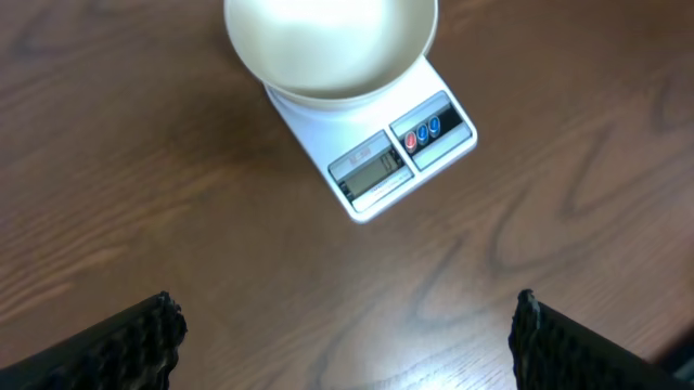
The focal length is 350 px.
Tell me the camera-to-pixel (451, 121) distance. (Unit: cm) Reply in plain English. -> Its depth is about 34.8 cm.
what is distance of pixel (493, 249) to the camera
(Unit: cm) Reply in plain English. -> The camera is 34.5 cm from pixel (493, 249).
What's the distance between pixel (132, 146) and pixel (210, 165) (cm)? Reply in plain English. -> Straight line: 8.4 cm.
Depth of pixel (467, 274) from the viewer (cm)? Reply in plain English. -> Maybe 34.1 cm.
